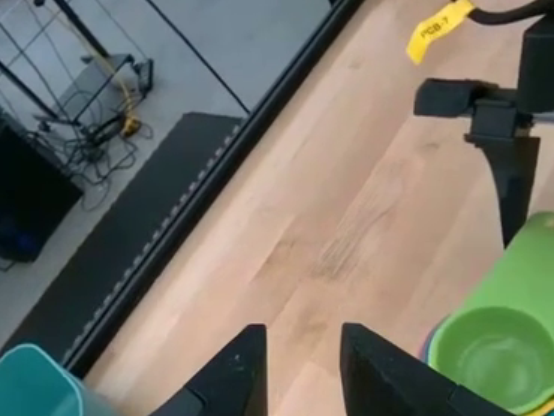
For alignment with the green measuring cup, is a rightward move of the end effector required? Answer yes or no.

yes

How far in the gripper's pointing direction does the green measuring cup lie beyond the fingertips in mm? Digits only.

139

